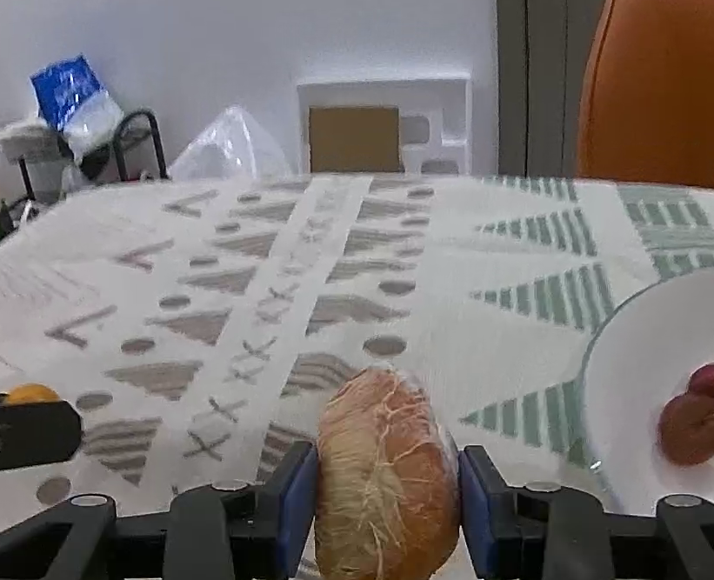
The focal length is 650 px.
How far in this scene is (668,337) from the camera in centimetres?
24.0

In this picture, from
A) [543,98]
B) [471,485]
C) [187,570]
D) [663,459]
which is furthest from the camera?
[543,98]

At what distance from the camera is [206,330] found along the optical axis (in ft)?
1.05

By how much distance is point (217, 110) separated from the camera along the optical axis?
1793 mm

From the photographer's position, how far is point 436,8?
1.51 m

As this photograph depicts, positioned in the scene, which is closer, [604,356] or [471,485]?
[471,485]

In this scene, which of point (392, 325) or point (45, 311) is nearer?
point (392, 325)

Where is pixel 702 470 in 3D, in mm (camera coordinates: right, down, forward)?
(124, 65, 205)

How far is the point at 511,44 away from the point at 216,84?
0.82m

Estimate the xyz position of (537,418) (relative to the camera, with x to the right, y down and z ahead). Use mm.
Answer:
(70, 50, 244)

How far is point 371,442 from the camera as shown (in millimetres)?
130

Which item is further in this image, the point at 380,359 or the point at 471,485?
the point at 380,359

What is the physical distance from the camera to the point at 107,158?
1.83m

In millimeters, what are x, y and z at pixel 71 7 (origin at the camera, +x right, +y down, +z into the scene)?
(-886, -867, 1727)

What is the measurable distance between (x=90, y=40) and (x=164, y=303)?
177.0cm

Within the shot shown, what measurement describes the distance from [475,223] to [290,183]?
0.529 ft

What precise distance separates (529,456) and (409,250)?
0.17m

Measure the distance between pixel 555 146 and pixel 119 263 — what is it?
4.665 feet

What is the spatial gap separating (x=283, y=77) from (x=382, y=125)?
30.9 cm

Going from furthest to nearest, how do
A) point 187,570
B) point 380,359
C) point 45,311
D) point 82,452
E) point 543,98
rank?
point 543,98 > point 45,311 > point 380,359 > point 82,452 > point 187,570

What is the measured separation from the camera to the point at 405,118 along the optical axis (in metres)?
1.65

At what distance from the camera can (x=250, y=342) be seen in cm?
30.8

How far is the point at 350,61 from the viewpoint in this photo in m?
1.64
